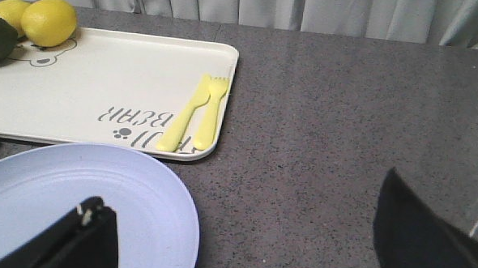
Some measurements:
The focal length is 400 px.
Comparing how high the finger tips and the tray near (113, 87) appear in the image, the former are lower.
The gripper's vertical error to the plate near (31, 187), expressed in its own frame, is 123 mm down.
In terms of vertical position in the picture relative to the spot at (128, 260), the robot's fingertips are further up.
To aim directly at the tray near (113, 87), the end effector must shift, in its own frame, down.
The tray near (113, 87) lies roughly 445 mm from the fingertips.
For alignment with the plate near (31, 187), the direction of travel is left.
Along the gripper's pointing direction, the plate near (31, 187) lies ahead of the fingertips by 223 mm.
